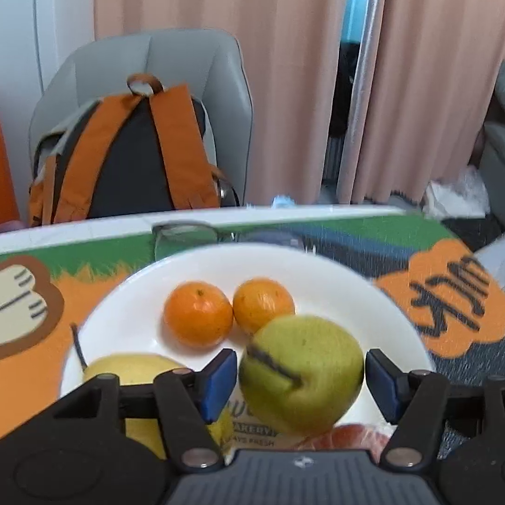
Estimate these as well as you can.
To fit around the green pear seen at (x=301, y=367), the fingers should spread 4.7 centimetres.
The distance from the camera to the green pear seen at (x=301, y=367) is 12.2 centimetres.
The real-world distance between the white plate seen at (x=127, y=321) and the green pear seen at (x=301, y=367) is approximately 12.8 centimetres.
The depth of the white plate seen at (x=127, y=321) is 19.2 centimetres.
